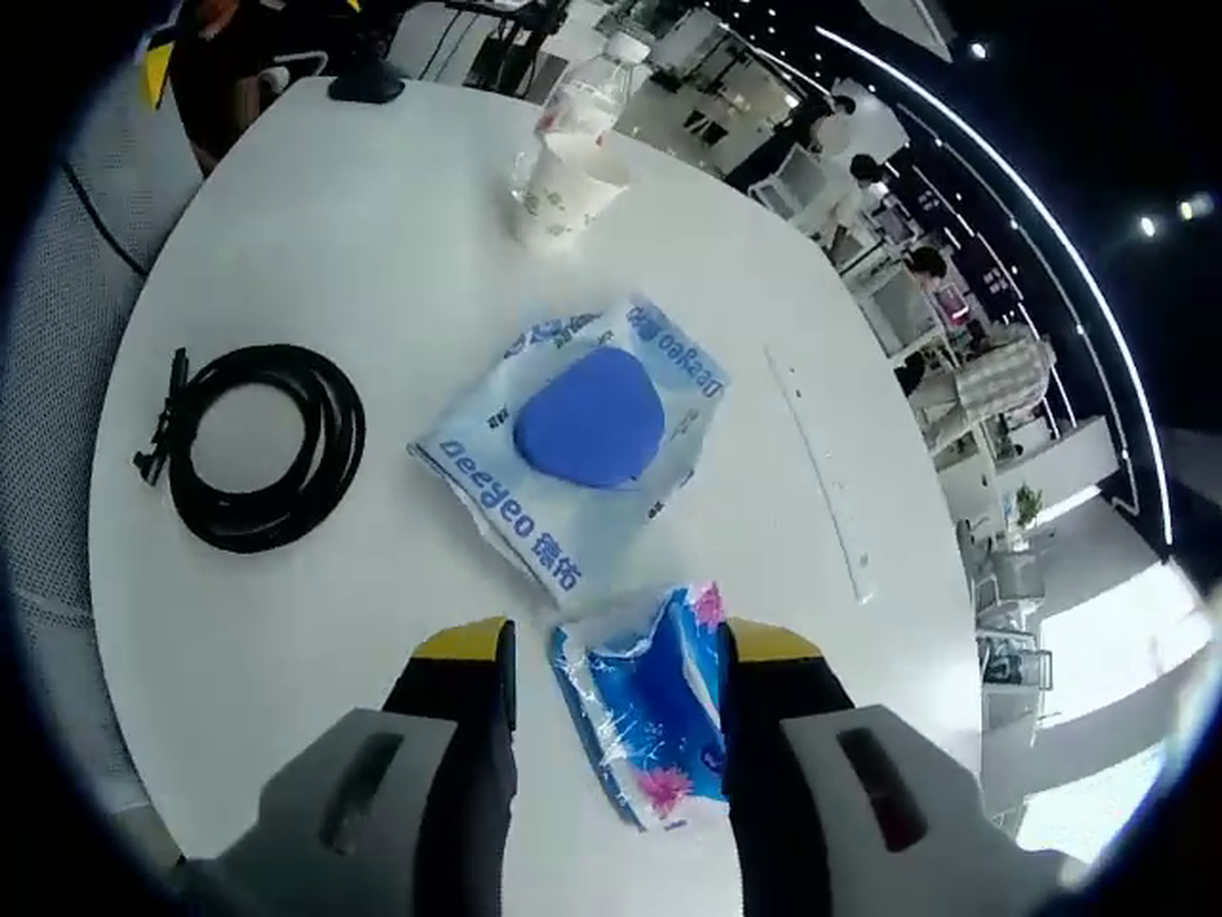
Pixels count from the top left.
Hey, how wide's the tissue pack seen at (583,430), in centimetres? 12.6 cm
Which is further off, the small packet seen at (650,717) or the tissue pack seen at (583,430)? the tissue pack
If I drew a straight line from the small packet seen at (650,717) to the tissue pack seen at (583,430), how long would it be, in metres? 0.160 m
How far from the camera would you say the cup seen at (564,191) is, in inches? 9.3 in
